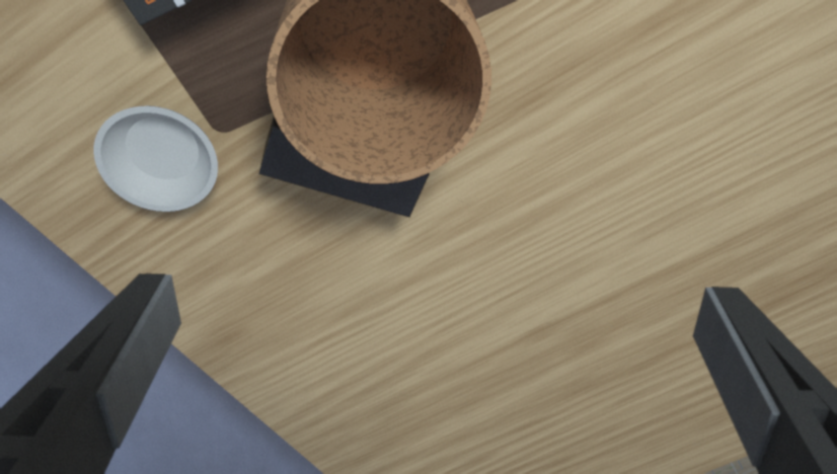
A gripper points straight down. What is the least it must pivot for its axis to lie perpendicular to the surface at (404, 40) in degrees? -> 0
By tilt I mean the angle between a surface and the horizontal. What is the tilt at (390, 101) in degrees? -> 85
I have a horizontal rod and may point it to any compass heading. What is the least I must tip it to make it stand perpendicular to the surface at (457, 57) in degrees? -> 4
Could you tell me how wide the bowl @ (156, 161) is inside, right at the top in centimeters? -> 7.2
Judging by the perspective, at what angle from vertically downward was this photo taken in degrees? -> 35
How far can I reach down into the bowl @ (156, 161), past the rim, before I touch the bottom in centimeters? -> 1.7
